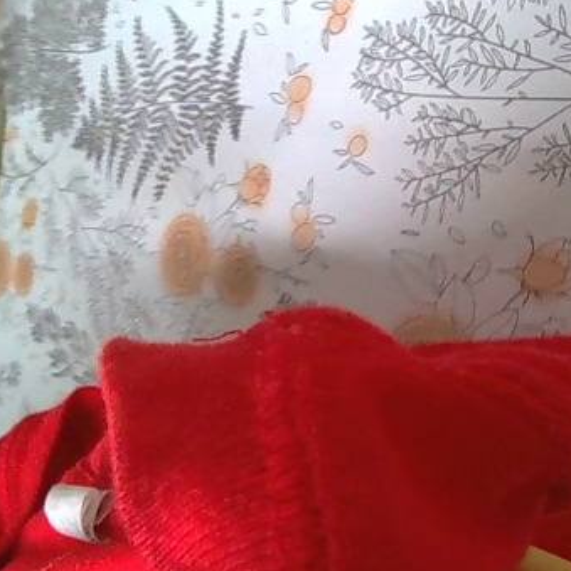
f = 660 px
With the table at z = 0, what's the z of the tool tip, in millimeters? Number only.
108

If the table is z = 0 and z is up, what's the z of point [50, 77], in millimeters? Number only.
0

